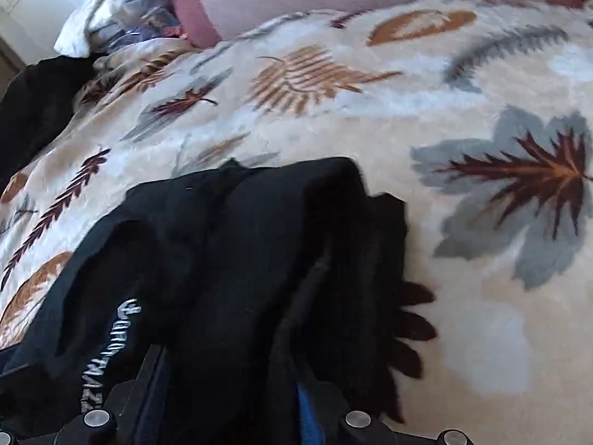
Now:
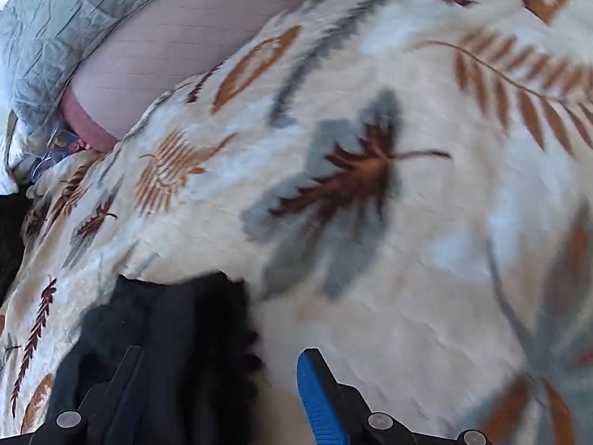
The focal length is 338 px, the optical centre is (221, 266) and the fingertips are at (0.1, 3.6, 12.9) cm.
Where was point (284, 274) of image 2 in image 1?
[470, 237]
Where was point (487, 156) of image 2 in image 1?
out of view
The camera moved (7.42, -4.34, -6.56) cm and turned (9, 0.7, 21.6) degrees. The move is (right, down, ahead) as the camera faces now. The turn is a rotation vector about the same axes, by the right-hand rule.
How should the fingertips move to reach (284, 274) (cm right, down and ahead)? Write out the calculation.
In image 1: (470, 237)
Lens distortion: too large to triangulate
Depth by eye ≈ 20.6 cm
Right of the camera = (x - centre x) × depth / focal length = (284 - 221) × 20.6 / 338 = 3.8 cm
Down from the camera = (y - centre y) × depth / focal length = (274 - 266) × 20.6 / 338 = 0.5 cm
Offset = (right, down, depth) - fingertips = (3.8, 0.5, 20.6) - (0.1, 3.6, 12.9) = (3.7, -3.1, 7.7) cm
Between the fingers? no
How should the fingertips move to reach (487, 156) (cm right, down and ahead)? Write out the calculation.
In image 1: out of view, so can't triangulate
Depth by eye ≈ 13.4 cm
Right of the camera ≈ 14.5 cm
Down from the camera ≈ -6.0 cm
Offset = (right, down, depth) - fingertips = (14.5, -6.0, 13.4) - (0.1, 3.6, 12.9) = (14.4, -9.6, 0.5) cm
Between the fingers? no
